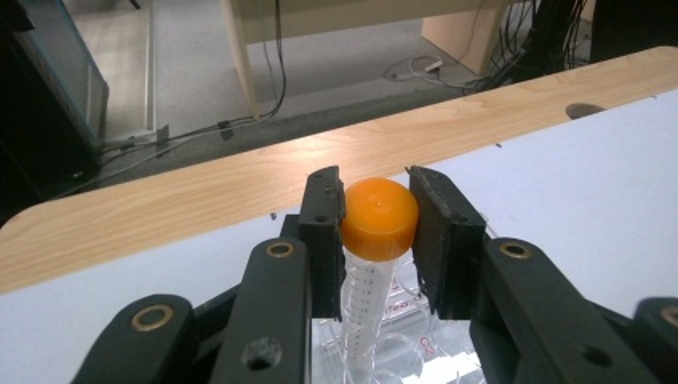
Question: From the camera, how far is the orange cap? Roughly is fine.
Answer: Approximately 0.08 m

